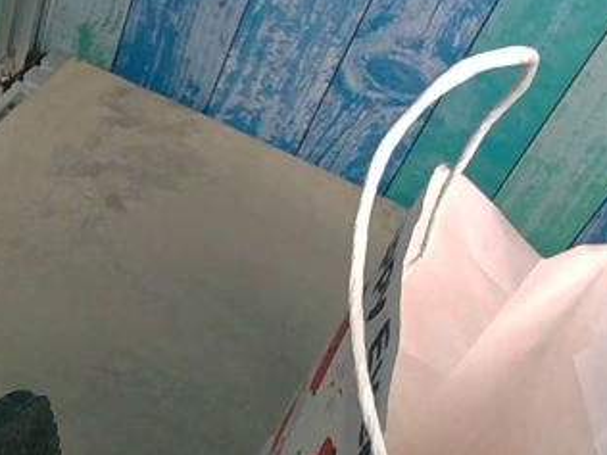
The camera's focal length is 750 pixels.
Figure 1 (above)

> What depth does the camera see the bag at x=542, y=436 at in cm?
32.2 centimeters
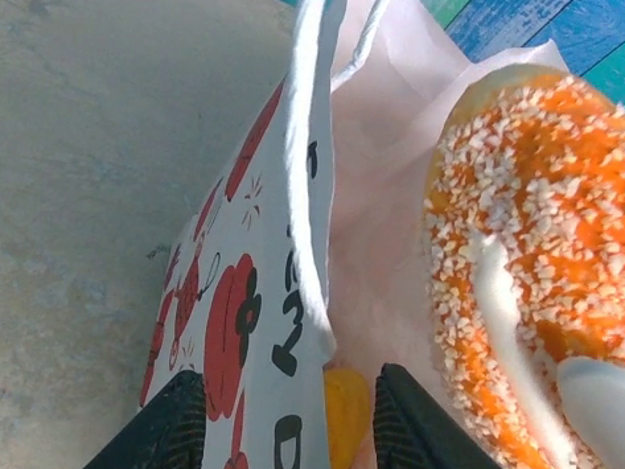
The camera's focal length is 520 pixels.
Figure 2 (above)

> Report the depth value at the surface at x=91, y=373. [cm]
32.0 centimeters
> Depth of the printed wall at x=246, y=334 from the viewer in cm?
15.1 centimeters
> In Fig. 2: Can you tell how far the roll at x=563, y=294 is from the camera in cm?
9.7 centimeters
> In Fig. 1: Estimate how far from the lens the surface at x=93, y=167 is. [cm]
60.7 centimeters
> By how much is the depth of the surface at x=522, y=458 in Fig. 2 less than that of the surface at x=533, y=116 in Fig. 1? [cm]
54.9 centimeters
